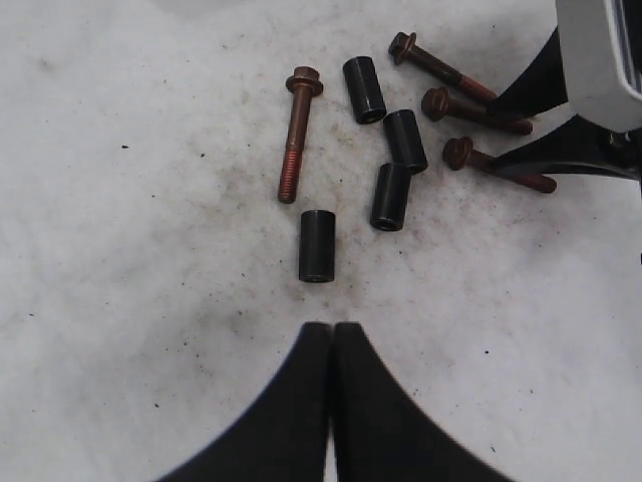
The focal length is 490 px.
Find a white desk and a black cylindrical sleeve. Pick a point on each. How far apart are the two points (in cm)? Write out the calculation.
White desk: pixel (120, 301), depth ≈ 21.9 cm
Black cylindrical sleeve: pixel (321, 245), depth ≈ 23.8 cm
Gap across the image ≈ 9.1 cm
Depth gap = 23.8 − 21.9 = 1.9 cm
Total distance = √(gap across the image² + depth gap²) = √(9.1² + 1.9²) = 9.3 cm
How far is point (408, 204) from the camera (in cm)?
27.7
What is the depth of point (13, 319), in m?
0.21
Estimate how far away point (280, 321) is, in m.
0.24
